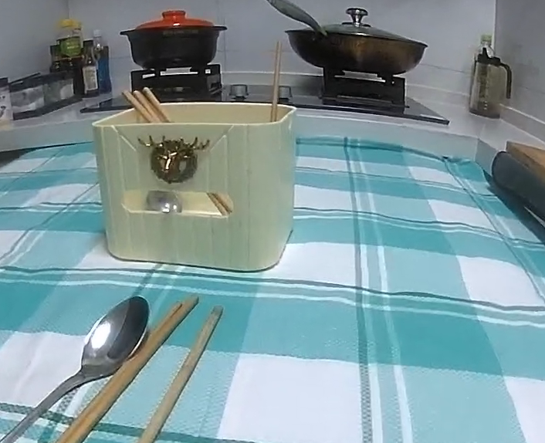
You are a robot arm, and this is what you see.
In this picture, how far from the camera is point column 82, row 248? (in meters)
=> 0.434 m
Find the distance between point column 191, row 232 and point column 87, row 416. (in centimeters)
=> 19.0 cm
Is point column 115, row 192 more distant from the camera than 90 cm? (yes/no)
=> no
